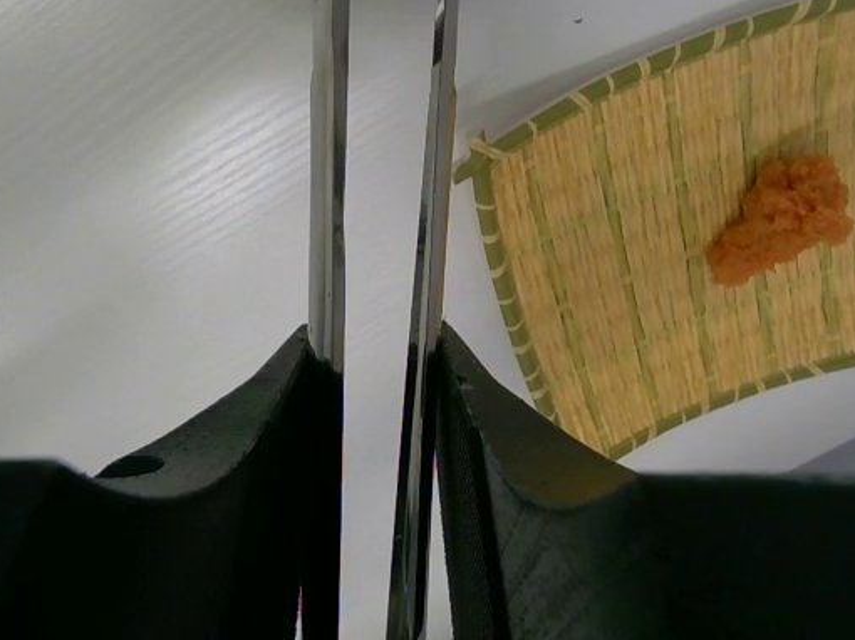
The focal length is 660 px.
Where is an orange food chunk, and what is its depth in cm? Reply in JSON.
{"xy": [795, 205], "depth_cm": 28.0}
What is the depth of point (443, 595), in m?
0.07
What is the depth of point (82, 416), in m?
0.32
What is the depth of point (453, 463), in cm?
7.6
